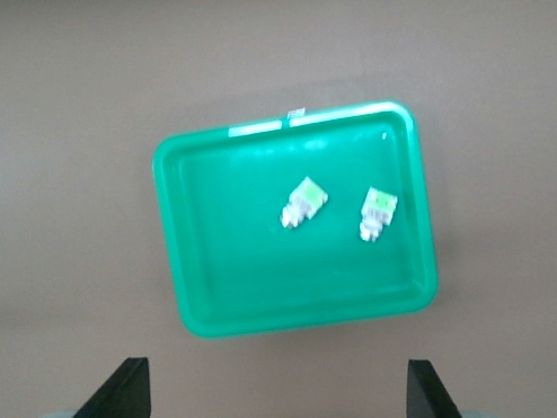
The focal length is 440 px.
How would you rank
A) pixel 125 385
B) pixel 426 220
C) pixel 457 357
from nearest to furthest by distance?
pixel 125 385, pixel 426 220, pixel 457 357

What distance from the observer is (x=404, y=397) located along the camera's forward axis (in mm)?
587

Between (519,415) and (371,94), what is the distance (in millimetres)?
473

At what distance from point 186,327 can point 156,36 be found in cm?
38.0

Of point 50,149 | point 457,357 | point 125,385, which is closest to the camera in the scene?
point 125,385

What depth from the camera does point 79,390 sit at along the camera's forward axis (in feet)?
2.148

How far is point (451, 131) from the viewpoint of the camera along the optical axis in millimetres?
536

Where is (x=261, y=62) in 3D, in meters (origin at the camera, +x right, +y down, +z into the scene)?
(-0.022, -0.188, 0.559)

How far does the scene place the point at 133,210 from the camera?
0.608 meters

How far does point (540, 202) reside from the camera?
1.740ft

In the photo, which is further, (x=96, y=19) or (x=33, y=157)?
(x=33, y=157)

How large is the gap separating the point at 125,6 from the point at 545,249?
0.626m

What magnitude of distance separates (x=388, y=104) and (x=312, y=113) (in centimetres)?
9.3

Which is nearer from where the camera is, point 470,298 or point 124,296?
point 470,298

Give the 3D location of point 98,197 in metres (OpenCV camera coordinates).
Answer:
(-0.244, -0.016, 0.612)

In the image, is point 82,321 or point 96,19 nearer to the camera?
point 96,19

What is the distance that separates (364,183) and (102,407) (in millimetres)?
471

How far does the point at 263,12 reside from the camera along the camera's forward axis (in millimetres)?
552

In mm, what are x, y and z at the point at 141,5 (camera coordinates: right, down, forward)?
(-176, -264, 570)

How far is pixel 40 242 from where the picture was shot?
63.3 centimetres

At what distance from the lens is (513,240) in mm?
541

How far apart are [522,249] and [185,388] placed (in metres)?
0.498

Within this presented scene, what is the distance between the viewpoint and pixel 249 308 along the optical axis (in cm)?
59.9
